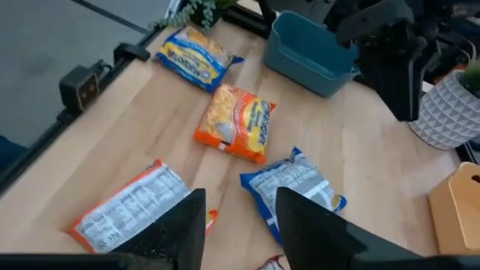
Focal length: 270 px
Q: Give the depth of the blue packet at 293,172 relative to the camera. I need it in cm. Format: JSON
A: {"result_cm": 36.3}
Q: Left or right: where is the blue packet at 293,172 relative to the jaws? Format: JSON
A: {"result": "right"}
